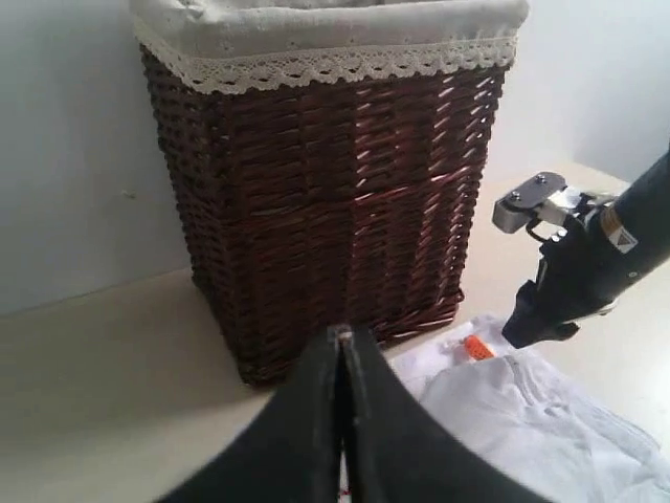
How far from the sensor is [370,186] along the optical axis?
17.23 inches

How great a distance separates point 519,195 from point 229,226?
23.6cm

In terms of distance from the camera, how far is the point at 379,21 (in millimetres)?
350

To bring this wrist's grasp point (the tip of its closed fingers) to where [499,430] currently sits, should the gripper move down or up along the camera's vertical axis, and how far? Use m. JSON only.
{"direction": "down", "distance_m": 0.143}

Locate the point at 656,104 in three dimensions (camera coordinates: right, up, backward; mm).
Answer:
(669, 256, -1076)

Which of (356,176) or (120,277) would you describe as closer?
(356,176)

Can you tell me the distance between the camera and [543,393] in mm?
508

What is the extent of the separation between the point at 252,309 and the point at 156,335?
19.0cm

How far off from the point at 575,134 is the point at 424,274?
63.1 centimetres

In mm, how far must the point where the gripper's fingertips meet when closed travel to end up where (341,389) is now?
23

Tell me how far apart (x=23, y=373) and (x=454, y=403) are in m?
0.44

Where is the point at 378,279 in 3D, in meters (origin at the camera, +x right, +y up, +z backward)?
(0.045, -0.051, -0.515)

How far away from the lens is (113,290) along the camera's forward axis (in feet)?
2.21

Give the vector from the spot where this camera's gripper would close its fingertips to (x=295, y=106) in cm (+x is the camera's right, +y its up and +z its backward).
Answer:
(-2.9, 11.9, -25.0)

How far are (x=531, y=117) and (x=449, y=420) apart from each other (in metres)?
0.64

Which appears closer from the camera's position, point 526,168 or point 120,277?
point 120,277

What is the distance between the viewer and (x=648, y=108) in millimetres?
1071

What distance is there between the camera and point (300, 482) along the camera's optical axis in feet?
0.20

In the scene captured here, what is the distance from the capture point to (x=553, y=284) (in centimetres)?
38.7

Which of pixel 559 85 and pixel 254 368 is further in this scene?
pixel 559 85

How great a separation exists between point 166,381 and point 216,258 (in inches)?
5.89

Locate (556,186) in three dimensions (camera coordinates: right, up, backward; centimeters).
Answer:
(17.6, 3.3, -40.9)

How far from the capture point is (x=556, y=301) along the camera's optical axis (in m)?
0.39

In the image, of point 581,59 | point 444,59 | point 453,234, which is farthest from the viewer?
point 581,59

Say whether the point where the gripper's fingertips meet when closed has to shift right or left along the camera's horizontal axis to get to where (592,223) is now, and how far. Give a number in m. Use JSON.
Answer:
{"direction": "right", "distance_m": 0.178}

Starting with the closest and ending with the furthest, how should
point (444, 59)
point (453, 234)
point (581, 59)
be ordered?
1. point (444, 59)
2. point (453, 234)
3. point (581, 59)

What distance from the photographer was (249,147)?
0.38m
